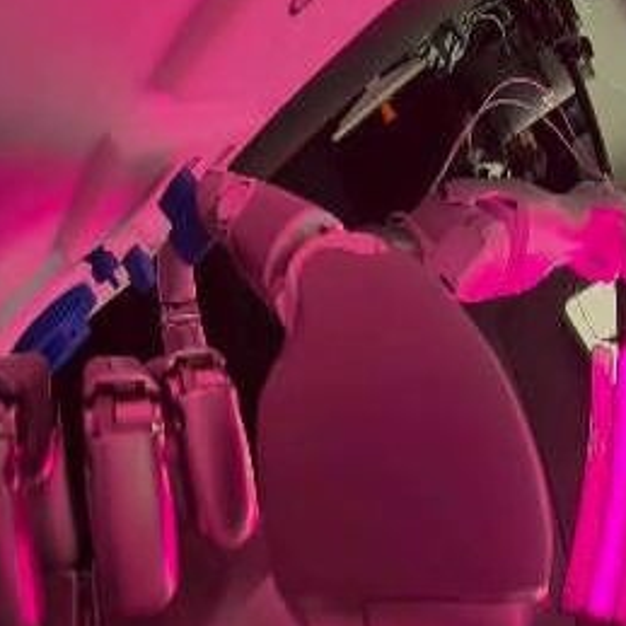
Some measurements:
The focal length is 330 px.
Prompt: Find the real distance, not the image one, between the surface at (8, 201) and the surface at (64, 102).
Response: 2.5 cm

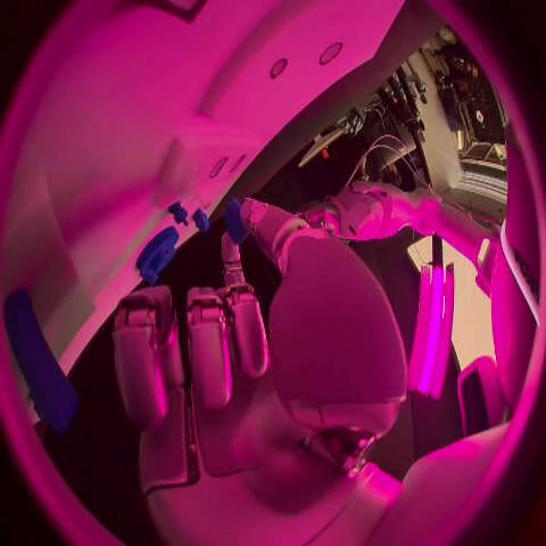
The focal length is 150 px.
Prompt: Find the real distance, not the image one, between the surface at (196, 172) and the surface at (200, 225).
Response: 10.5 cm

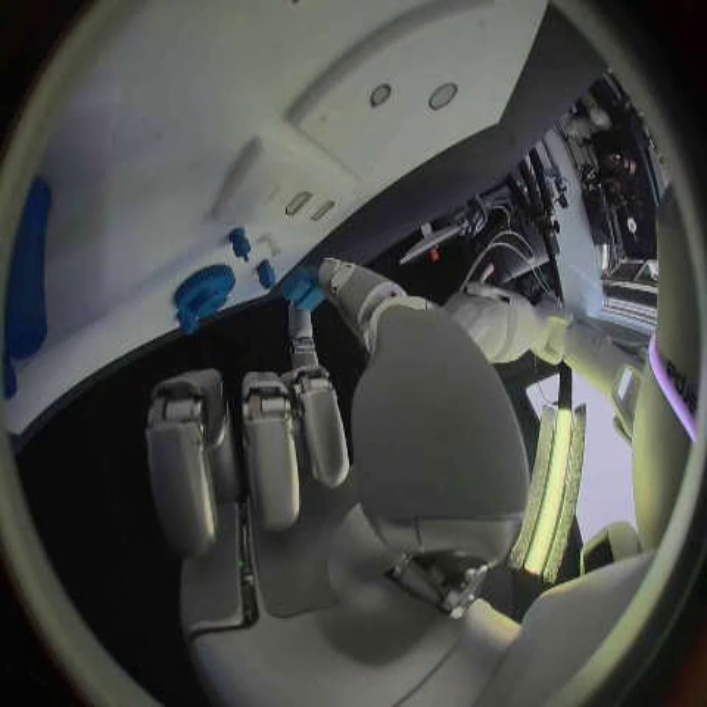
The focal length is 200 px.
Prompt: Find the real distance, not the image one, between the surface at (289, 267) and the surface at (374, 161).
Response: 17.7 cm

